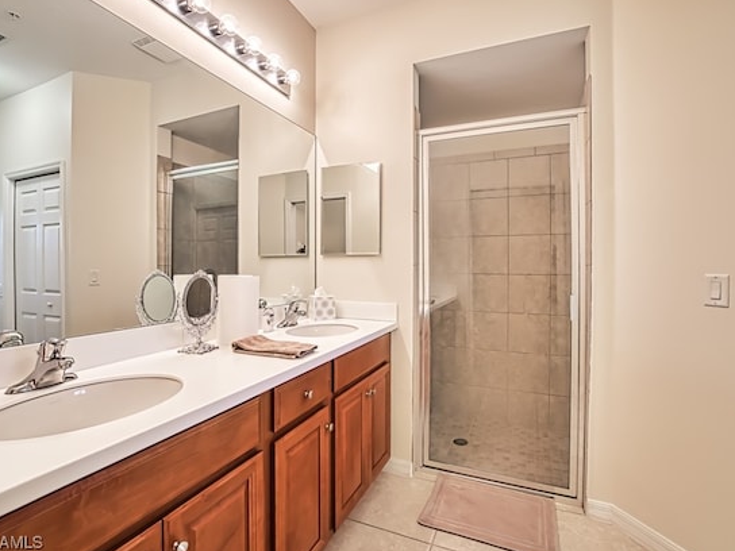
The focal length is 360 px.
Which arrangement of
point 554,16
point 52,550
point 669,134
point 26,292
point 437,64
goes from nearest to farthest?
point 52,550
point 26,292
point 669,134
point 554,16
point 437,64

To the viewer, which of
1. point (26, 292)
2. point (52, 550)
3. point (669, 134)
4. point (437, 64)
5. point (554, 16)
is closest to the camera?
point (52, 550)

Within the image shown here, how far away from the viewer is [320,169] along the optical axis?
2234mm

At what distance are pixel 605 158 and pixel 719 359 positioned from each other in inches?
35.9

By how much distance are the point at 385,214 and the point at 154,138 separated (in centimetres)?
113

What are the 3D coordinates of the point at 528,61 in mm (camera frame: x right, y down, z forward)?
(885, -1170, 1899)

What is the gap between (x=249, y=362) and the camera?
1.20m

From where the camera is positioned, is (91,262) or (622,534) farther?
(622,534)

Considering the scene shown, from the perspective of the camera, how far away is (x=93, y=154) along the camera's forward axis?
118 centimetres

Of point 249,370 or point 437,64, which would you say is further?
point 437,64

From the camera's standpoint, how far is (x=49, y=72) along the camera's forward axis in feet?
3.58

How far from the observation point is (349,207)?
214 cm

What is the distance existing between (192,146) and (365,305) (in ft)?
3.84

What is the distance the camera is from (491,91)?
88.9 inches

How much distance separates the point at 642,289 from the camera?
4.72 feet

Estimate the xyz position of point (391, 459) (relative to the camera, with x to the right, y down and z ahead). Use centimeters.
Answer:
(14, 105, 203)

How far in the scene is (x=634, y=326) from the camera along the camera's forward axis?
4.82 feet

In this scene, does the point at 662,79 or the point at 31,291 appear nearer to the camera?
the point at 31,291

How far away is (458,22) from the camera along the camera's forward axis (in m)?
1.85

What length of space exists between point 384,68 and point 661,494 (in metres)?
2.42

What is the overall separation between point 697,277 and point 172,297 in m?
1.96

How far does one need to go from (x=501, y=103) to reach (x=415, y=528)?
2.56 metres

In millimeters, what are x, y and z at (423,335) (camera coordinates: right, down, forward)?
(332, 352, 2076)
